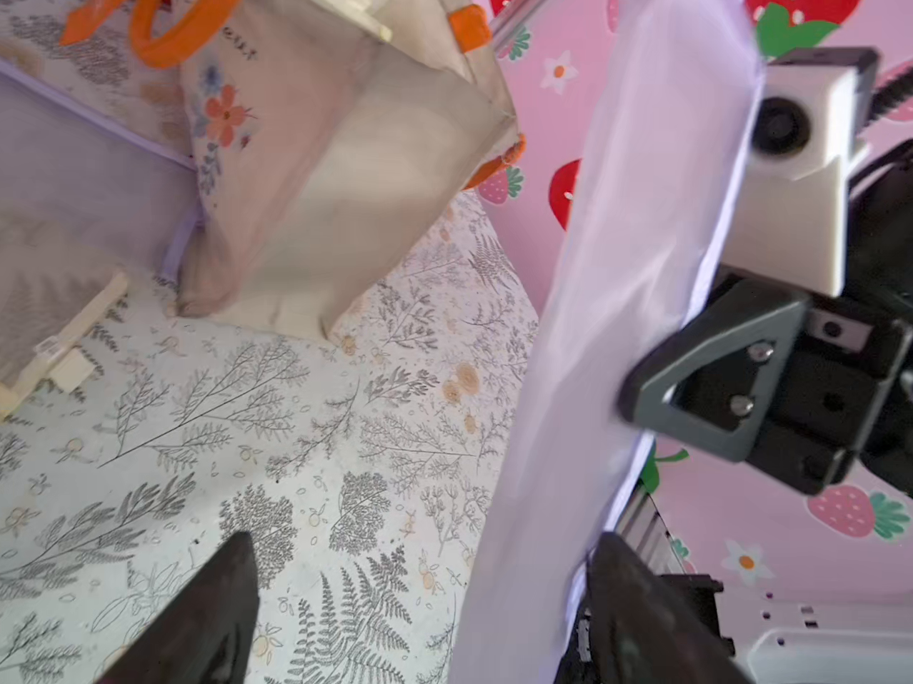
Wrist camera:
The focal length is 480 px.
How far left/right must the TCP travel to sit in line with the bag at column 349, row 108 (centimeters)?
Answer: 4.9 centimetres left
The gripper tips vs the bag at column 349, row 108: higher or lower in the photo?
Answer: lower
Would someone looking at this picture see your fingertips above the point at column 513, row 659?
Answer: yes
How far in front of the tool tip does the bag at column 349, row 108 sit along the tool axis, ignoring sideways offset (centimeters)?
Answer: 23.4 centimetres
